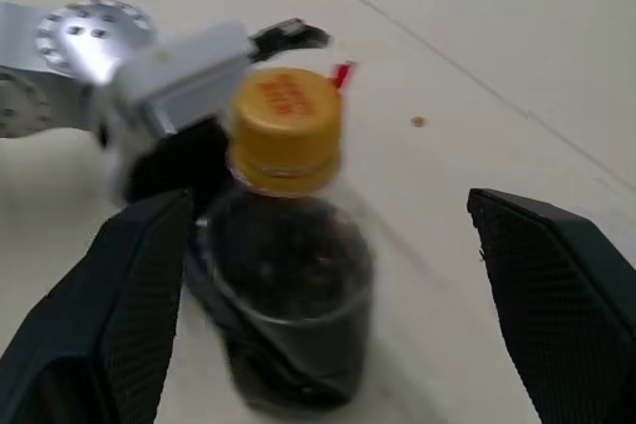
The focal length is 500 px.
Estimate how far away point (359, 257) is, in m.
0.15
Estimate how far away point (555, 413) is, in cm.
7.3
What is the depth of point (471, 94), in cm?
41.4
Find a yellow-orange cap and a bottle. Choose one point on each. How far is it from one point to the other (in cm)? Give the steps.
Yellow-orange cap: pixel (285, 138), depth ~ 12.1 cm
Bottle: pixel (282, 242), depth ~ 14.4 cm
Offset in the image plane ~ 3.0 cm
Depth offset = 14.4 - 12.1 = 2.3 cm
Distance = sqrt(offset in the image plane**2 + depth offset**2) = sqrt(3.0**2 + 2.3**2) = 3.8 cm
